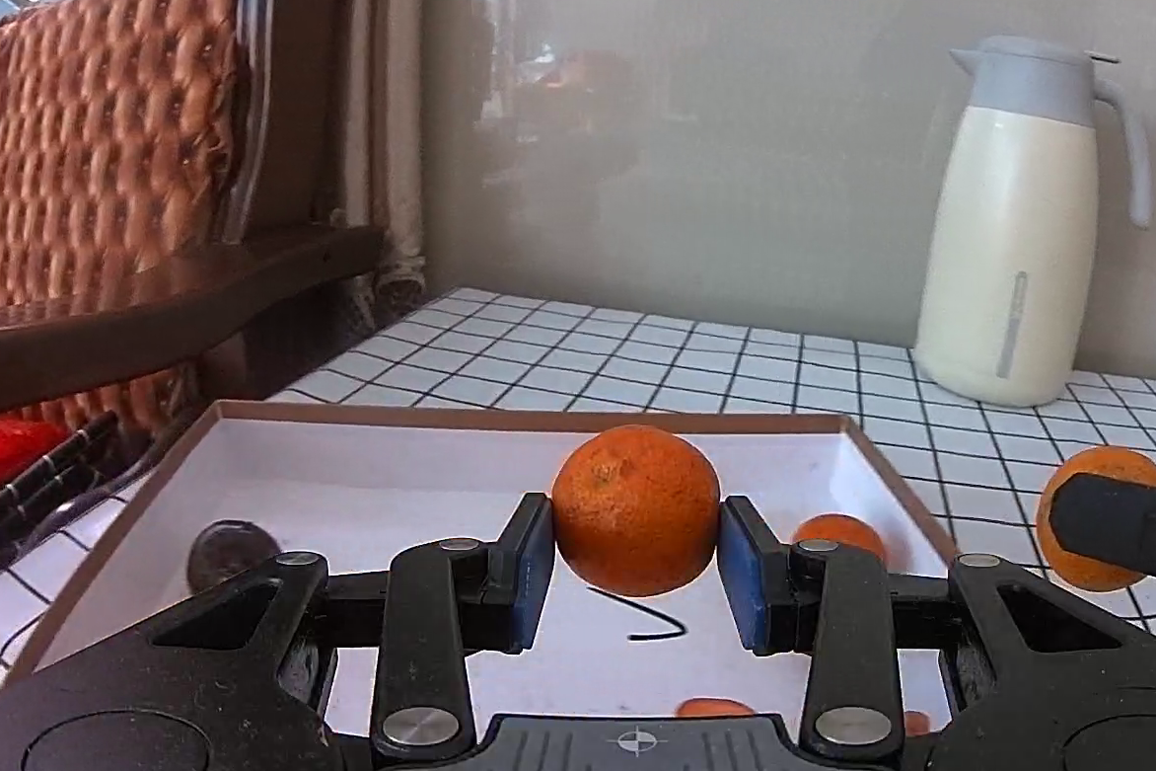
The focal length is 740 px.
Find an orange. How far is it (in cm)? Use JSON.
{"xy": [635, 501], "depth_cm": 13.5}
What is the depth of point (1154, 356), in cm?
57.8
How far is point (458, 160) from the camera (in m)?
0.708
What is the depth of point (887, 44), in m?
0.576
